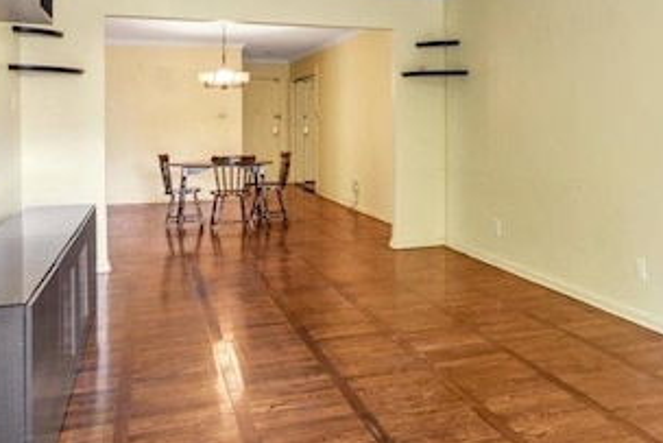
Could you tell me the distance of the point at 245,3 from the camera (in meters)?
5.25

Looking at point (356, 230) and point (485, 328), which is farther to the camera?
point (356, 230)

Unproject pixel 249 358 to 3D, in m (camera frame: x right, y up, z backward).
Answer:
(-0.42, -0.70, -3.48)

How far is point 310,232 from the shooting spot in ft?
23.4

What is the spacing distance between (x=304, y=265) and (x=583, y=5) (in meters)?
3.07

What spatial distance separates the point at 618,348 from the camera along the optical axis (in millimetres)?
3491

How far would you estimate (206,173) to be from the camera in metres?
10.2

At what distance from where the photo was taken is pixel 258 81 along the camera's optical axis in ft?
37.2

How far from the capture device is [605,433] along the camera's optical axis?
8.56 ft

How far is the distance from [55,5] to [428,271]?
3.69 metres

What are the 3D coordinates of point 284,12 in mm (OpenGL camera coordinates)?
(-412, 1861, -5360)

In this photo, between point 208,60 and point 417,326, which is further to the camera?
point 208,60

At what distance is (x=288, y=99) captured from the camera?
11514 mm

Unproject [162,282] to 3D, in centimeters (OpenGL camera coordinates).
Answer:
(-131, -44, -508)

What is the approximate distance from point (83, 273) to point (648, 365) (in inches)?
121

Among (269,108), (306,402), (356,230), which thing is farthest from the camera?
(269,108)

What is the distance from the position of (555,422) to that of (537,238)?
2.29m

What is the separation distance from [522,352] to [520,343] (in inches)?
5.1

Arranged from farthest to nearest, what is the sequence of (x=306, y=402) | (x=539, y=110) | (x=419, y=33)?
(x=419, y=33) > (x=539, y=110) > (x=306, y=402)

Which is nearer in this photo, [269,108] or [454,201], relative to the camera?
[454,201]

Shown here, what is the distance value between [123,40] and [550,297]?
291 inches

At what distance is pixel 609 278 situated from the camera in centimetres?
407

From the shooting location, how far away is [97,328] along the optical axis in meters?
4.02
